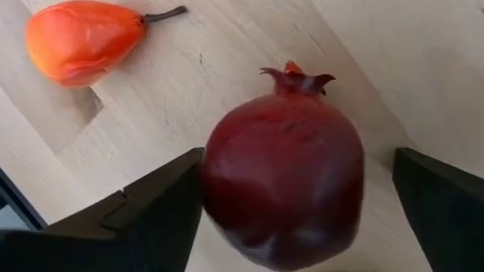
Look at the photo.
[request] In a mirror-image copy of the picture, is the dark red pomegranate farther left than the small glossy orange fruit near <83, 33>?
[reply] yes
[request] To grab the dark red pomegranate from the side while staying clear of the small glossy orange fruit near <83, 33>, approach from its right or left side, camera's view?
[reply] right
